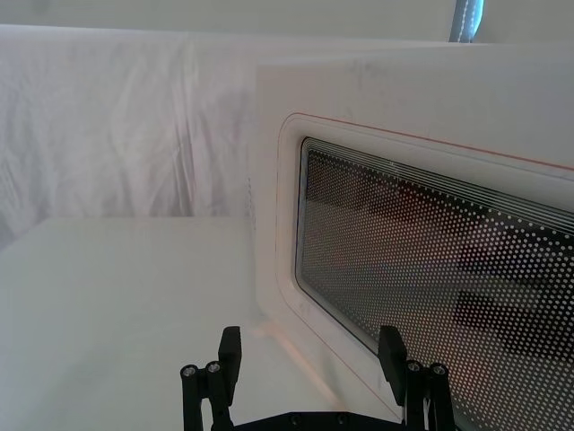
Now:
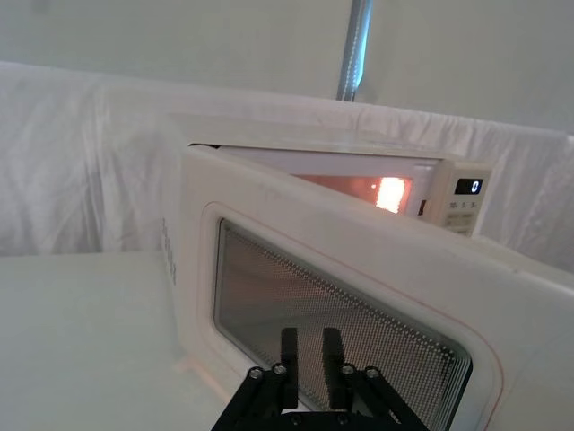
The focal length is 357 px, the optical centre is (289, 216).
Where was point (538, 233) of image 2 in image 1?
out of view
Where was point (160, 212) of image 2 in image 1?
[249, 177]
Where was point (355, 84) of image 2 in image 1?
[473, 30]
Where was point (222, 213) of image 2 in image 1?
[304, 127]
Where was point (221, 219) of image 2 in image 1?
[304, 139]
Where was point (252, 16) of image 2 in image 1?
out of view
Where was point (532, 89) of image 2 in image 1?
out of view
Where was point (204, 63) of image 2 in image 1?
[295, 24]
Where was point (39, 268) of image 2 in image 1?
[132, 228]
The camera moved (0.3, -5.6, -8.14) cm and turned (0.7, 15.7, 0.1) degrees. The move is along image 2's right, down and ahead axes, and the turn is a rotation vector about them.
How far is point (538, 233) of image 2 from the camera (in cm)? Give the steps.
Match in image 1: out of view, so can't triangulate
Estimated depth ≈ 118.4 cm
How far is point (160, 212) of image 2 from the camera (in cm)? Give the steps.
Match in image 1: (249, 177)
Lens distortion: small
With the camera's turn undone = (249, 177) rotated by (-0.7, -15.7, -0.1) degrees = (144, 179)
Shift in y = 179 − 212 = -33 px
Pixels from centre = 179 − 216 = -37 px
Depth = (focal length × move down − pixels from centre × move ahead) / shift = (357 × (-5.6) − (-37) × (-8.14)) / (-33) = (-1999.2 − 301.18) / (-33) = -2300.38 / (-33) = 69.7 cm
